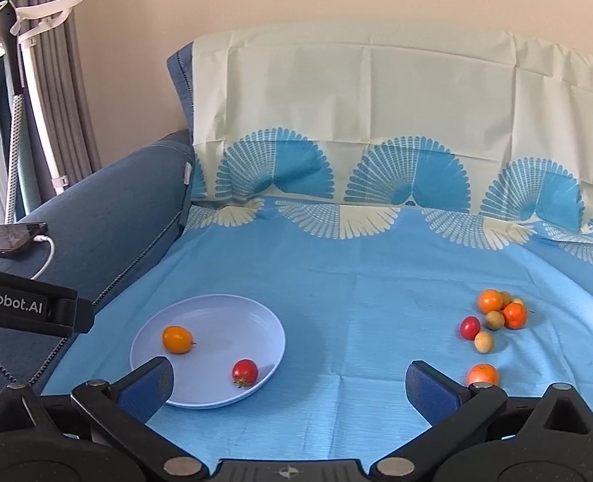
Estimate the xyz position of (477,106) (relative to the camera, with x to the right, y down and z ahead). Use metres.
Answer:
(0.377, -0.290, 0.654)

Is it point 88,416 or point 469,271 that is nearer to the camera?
point 88,416

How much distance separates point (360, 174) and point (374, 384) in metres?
0.471

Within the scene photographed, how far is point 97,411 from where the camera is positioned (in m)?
0.068

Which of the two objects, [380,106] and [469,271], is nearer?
[469,271]

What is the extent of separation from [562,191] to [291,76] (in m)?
0.636

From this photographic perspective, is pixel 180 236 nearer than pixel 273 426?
No

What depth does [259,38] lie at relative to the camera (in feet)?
2.301

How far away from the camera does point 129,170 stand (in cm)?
66.4

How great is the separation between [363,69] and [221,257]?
1.545 ft

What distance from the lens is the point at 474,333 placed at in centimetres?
42.4

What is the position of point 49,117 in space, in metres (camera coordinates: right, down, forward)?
(-0.709, -0.381, 0.831)

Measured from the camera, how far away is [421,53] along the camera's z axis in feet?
2.116

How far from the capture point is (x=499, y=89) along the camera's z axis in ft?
2.064

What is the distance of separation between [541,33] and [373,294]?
764 mm

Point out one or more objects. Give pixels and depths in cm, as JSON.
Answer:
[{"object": "phone", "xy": [5, 238], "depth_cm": 39.1}, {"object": "pale blue plate", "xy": [246, 320], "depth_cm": 47.8}, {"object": "orange fruit", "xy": [177, 338], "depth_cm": 42.3}, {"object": "red tomato", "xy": [245, 371], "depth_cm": 38.1}, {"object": "garment steamer stand", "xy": [14, 98], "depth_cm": 63.3}]

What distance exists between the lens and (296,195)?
30.72 inches

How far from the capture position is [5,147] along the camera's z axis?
76.2cm
